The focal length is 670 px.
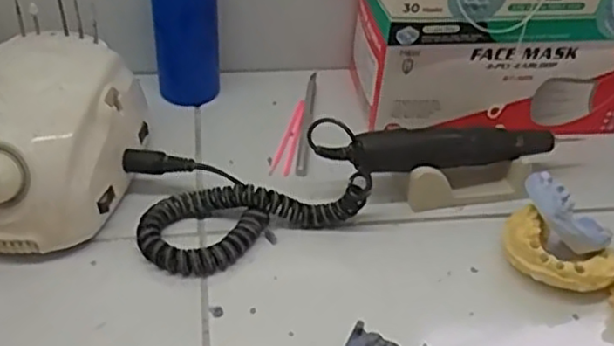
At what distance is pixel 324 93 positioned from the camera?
0.56 meters

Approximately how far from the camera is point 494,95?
48.9cm

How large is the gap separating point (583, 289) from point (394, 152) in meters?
0.14

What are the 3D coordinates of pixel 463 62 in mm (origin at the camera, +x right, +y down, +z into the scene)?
(110, -77, 470)

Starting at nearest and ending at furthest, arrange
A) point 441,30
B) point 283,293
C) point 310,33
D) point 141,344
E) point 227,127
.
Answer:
point 141,344, point 283,293, point 441,30, point 227,127, point 310,33

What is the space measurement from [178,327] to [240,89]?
0.23 metres

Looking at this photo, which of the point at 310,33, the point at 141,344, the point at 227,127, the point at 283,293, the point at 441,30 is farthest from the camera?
the point at 310,33

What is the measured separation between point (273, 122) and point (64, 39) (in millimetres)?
161

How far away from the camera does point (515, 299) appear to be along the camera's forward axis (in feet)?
1.31

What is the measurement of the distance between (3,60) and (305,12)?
0.886 feet

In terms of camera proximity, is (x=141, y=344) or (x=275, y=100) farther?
(x=275, y=100)

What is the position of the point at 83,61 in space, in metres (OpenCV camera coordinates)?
(-0.142, -0.071, 0.421)

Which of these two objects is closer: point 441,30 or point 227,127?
point 441,30

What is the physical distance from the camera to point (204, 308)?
15.05 inches

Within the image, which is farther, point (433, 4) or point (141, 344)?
point (433, 4)

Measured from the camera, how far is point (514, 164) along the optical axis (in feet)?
1.52

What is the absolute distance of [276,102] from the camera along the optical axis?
1.755 feet

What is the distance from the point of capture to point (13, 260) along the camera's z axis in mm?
392

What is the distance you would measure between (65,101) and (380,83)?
0.21 meters

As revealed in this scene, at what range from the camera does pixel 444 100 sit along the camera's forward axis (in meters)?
0.49

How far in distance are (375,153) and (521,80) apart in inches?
5.29

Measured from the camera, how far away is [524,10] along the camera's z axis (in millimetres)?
437

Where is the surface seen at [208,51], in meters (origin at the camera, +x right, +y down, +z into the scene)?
(-0.077, -0.094, 0.515)
